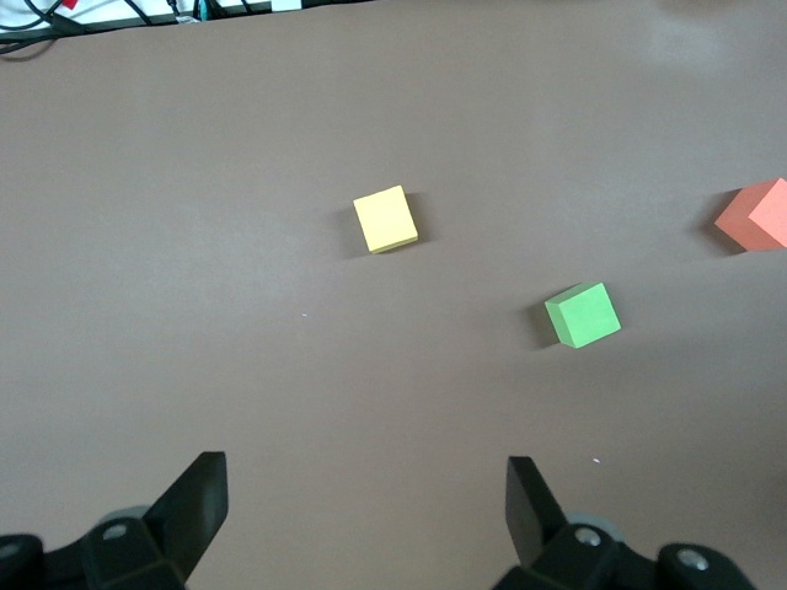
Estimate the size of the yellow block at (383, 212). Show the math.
Real span: about 6.5 cm
Endpoints: (377, 193), (395, 246)
Span in the image = sqrt((395 - 377)^2 + (246 - 193)^2) = 56 px
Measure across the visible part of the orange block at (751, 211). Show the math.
Real span: about 8.1 cm
Endpoints: (751, 186), (751, 250)
Span in the image = 250 - 186 = 64 px
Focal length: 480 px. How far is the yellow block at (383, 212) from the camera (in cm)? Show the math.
Distance from the camera = focal length * real span / span in the image = 480 * 6.5 / 56 = 55.7 cm
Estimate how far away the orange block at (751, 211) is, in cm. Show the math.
Distance from the camera = focal length * real span / span in the image = 480 * 8.1 / 64 = 60.8 cm
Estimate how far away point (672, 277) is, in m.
0.628
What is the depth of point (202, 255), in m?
0.628
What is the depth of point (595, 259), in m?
0.628
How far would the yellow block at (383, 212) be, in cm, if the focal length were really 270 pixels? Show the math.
Distance from the camera = focal length * real span / span in the image = 270 * 6.5 / 56 = 31.3 cm
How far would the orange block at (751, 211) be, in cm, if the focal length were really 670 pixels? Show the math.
Distance from the camera = focal length * real span / span in the image = 670 * 8.1 / 64 = 84.8 cm
